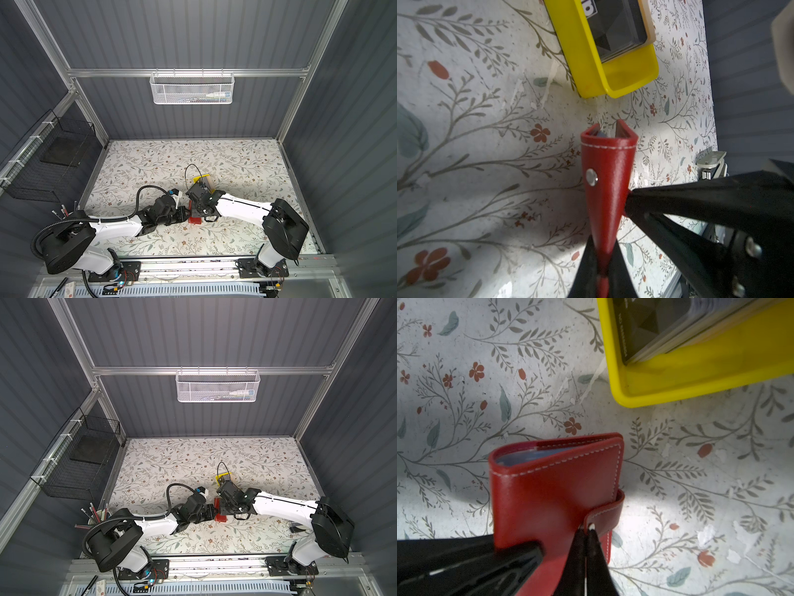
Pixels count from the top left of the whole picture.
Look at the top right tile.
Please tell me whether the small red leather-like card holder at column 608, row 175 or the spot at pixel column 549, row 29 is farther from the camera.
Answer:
the spot at pixel column 549, row 29
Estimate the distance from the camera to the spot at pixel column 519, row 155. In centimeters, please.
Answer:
11.8 cm
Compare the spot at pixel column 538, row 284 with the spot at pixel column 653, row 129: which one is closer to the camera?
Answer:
the spot at pixel column 538, row 284
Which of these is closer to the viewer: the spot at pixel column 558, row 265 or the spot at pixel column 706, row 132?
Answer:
the spot at pixel column 558, row 265
